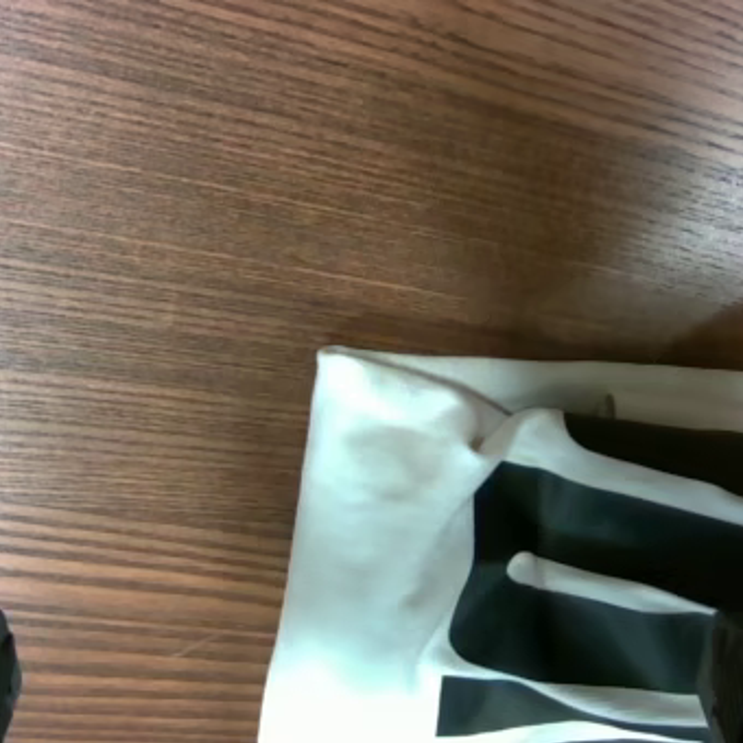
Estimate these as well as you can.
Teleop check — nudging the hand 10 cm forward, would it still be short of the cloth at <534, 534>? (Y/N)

N

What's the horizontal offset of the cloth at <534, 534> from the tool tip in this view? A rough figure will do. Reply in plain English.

Centering the tool tip on the cloth at <534, 534> calls for a sideways translation of 4 cm to the right.

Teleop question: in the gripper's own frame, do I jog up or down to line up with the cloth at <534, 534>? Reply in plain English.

In gripper coordinates, the vertical direction toward the cloth at <534, 534> is down.

